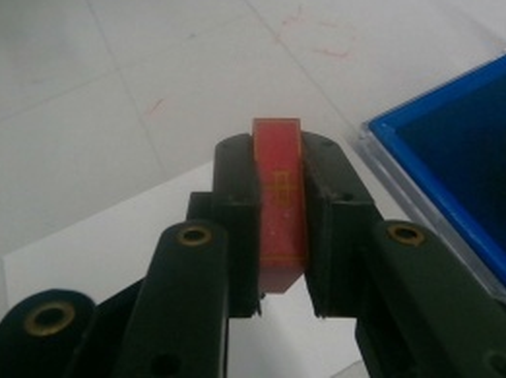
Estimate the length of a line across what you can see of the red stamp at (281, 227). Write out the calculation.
Real size: about 4.0 cm
Edge pixels: (276, 120), (285, 290)
Size in pixels = sqrt((285 - 276)^2 + (290 - 120)^2) = 170 px
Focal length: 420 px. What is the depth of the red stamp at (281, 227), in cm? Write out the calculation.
Depth = focal length * real size / size in pixels = 420 * 4.0 / 170 = 9.9 cm
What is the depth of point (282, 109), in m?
0.22
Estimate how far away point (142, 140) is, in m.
0.22
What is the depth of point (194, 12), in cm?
27.1
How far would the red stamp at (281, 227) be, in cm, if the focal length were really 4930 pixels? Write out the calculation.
Depth = focal length * real size / size in pixels = 4930 * 4.0 / 170 = 116.0 cm
